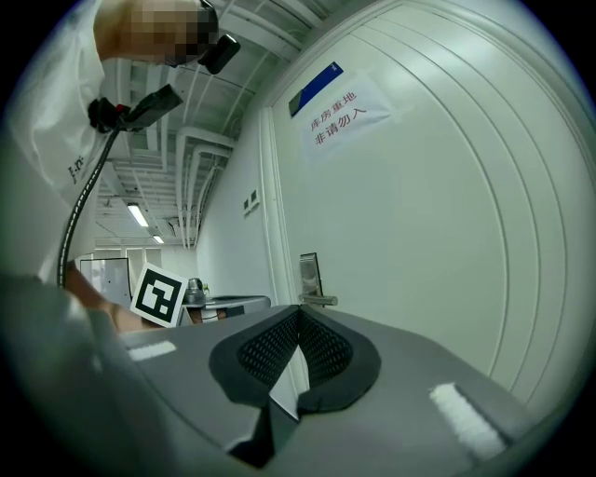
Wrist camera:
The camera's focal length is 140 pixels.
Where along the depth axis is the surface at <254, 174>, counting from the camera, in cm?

74.7 centimetres.

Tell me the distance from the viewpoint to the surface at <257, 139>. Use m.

0.753 metres.

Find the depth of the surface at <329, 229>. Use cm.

38.9 centimetres.

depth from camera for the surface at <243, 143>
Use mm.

951 millimetres.

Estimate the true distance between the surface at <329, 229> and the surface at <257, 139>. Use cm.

77.2 centimetres.

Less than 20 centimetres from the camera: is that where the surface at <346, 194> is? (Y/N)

N.

